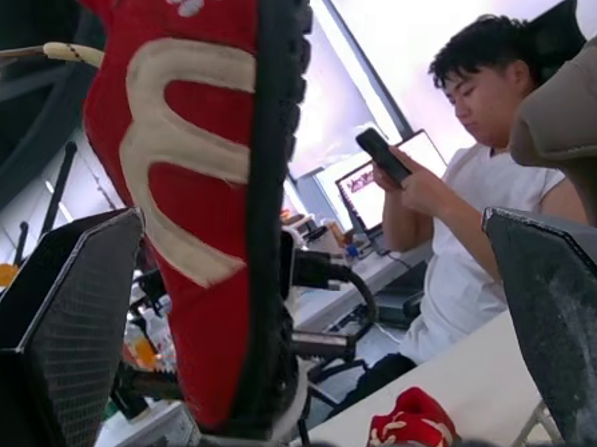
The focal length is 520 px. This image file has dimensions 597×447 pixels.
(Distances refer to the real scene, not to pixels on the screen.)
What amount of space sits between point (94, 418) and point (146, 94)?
0.351 feet

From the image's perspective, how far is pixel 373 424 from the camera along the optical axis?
1.727ft

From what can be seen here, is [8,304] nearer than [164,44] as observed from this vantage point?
Yes

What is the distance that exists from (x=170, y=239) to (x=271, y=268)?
0.035 metres

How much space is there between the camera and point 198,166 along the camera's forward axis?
6.29 inches

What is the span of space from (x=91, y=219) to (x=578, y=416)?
0.266 ft

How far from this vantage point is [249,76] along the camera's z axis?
0.148 m

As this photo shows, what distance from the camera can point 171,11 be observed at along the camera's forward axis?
149 millimetres

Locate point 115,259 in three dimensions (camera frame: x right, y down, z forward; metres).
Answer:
(-0.032, 0.006, 0.091)

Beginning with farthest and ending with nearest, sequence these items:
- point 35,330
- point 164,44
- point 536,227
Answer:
point 164,44, point 536,227, point 35,330

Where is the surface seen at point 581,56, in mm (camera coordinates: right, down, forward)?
(115, -68, 211)

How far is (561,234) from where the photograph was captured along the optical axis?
3.20 inches

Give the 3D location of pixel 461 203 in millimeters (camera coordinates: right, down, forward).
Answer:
(319, -40, 1030)

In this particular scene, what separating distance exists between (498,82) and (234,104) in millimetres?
1046

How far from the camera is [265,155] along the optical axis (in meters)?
0.155

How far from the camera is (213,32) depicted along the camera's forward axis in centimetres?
14.7

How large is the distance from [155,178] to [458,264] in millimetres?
992

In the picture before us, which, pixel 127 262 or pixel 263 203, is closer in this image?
pixel 127 262

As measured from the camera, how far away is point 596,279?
2.79 inches

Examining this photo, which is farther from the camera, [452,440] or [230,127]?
[452,440]

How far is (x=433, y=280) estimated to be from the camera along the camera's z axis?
3.878 feet

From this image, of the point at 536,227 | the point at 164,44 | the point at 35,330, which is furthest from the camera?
the point at 164,44

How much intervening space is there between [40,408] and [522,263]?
77 millimetres
